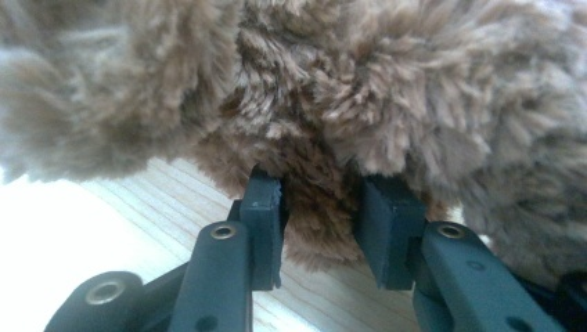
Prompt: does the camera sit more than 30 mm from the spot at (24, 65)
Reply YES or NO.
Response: YES

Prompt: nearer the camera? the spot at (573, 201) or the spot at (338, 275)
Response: The spot at (573, 201)

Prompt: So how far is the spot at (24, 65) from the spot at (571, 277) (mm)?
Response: 122 mm

